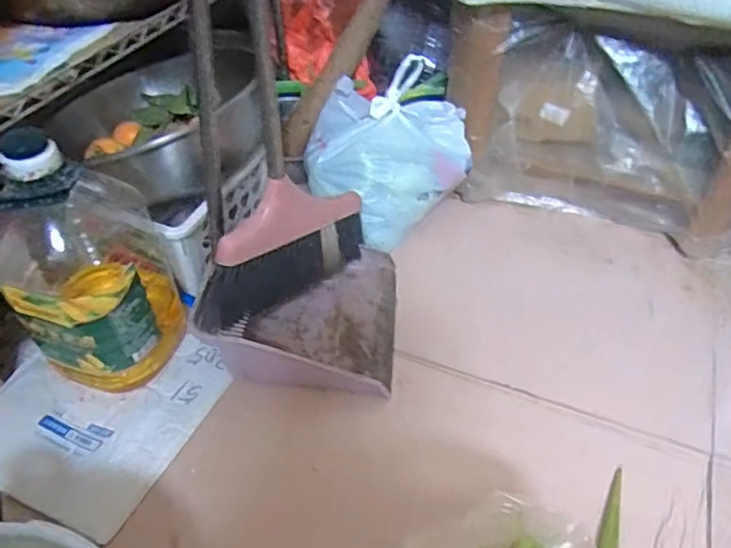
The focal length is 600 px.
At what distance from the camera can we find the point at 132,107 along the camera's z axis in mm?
874

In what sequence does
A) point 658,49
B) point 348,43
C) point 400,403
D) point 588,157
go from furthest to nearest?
1. point 348,43
2. point 588,157
3. point 658,49
4. point 400,403

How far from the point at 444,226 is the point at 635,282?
313 mm

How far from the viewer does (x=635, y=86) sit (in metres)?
0.841

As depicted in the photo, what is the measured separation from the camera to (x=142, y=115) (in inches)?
34.98

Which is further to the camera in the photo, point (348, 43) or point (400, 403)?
point (348, 43)

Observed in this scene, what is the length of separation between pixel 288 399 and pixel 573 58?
63.0 centimetres

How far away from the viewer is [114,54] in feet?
2.415

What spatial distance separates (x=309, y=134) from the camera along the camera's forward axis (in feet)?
3.260

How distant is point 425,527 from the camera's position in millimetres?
651

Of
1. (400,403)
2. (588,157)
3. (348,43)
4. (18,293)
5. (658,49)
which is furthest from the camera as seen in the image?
(348,43)

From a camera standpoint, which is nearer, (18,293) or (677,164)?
(18,293)

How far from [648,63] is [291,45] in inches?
23.51

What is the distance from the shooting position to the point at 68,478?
0.687m

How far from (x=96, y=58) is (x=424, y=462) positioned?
612mm

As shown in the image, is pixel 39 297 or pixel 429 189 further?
pixel 429 189

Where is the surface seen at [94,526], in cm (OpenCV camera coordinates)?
(-28.9, 27.0, 65.2)

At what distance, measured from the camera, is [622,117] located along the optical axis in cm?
87.6

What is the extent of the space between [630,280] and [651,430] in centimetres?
28.5

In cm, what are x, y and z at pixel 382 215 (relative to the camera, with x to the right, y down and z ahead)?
(2.6, -8.8, 89.1)

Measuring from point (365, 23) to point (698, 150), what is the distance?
1.931 ft

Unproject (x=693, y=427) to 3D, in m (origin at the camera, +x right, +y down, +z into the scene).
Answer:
(0.413, 0.194, 0.730)

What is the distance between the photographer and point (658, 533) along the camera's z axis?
2.064 feet
